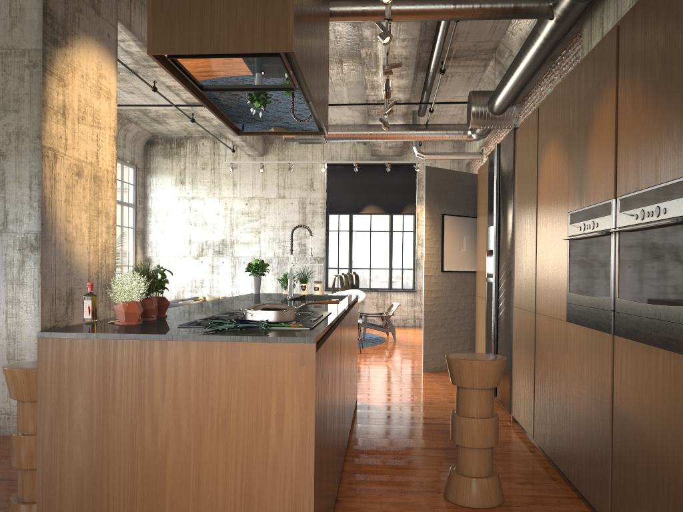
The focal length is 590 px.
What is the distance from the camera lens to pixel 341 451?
14.2ft

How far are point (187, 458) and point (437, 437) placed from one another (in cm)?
338

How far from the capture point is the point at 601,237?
12.0ft

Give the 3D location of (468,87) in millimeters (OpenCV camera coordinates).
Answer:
(2578, -3804, 11994)

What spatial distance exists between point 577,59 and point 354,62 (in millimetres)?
4627

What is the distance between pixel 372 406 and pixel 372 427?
882mm

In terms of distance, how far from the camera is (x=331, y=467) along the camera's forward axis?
3.41m

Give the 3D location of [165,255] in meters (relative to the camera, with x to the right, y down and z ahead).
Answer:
(-4.99, -0.55, 16.72)

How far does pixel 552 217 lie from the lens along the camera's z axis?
4.70 metres

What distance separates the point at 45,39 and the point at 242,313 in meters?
3.55

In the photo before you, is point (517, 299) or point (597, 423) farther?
point (517, 299)

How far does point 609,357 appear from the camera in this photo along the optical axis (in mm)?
3479

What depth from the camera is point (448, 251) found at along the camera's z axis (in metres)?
9.19

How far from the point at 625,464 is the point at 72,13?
20.1 feet

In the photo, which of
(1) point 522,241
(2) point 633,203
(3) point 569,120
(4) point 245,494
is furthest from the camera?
(1) point 522,241

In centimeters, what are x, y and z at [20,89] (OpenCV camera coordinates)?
(-291, -168, 536)

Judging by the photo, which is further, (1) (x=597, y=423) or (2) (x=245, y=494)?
(1) (x=597, y=423)

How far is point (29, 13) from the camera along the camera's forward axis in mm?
5344

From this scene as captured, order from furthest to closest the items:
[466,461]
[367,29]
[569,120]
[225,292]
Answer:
[225,292] > [367,29] > [569,120] > [466,461]

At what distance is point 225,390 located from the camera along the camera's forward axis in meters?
2.57

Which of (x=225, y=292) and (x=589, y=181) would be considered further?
(x=225, y=292)

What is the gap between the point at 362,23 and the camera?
7455 mm

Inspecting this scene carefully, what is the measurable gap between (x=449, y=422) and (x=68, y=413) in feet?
13.9
